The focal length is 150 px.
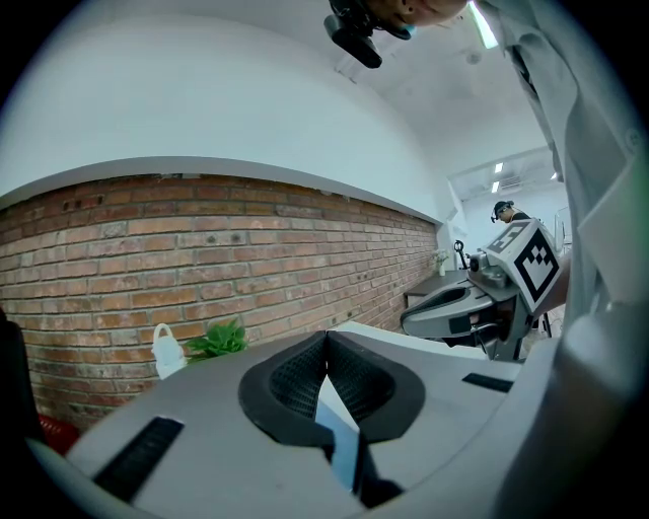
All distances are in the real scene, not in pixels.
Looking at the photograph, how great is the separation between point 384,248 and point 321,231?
57.9cm

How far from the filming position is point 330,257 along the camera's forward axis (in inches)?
30.49

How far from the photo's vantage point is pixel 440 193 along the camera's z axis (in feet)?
7.190

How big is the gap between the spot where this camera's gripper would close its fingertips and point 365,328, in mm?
655

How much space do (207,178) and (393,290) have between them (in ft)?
4.327

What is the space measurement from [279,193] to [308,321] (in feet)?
1.953

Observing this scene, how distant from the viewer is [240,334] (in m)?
0.384

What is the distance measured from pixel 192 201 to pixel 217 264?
25.0 cm

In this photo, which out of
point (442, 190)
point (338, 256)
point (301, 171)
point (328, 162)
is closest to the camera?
point (301, 171)

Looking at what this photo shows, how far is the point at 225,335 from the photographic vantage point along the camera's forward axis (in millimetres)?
335

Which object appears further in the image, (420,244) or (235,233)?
(420,244)

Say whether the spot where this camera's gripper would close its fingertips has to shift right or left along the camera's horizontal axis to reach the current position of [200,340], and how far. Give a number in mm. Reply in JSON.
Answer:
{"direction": "left", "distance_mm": 330}

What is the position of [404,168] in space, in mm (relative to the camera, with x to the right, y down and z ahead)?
(756, -846, 1261)

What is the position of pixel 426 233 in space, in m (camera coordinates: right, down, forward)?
(1.359, -0.308, 1.835)

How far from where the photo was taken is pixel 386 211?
1.204 meters

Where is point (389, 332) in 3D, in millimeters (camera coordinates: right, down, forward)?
(275, 327, 585)

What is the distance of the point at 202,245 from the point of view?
44.4cm

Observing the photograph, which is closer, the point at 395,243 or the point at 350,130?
the point at 350,130

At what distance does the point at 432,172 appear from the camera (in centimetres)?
226.6

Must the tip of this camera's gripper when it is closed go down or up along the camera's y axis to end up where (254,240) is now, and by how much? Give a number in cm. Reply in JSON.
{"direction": "up", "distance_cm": 11.4}

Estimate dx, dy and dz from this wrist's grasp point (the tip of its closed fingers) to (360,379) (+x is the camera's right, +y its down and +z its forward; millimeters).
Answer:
(10, 9, -46)

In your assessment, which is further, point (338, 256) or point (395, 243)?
point (395, 243)

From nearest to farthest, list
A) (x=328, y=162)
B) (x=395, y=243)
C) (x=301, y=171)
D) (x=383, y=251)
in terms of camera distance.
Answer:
(x=301, y=171) < (x=328, y=162) < (x=383, y=251) < (x=395, y=243)

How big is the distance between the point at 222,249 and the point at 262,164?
0.333 metres

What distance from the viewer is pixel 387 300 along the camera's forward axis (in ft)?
3.475

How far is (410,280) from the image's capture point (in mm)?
1334

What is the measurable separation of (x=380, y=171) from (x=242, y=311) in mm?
1126
